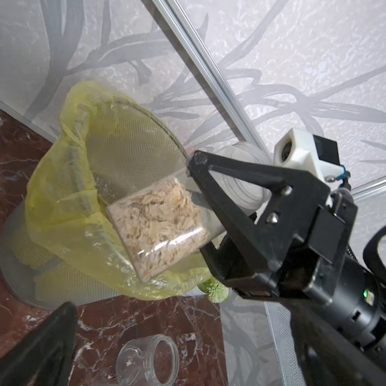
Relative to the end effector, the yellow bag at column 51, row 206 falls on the left.
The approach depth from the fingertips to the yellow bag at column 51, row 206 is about 103 mm.
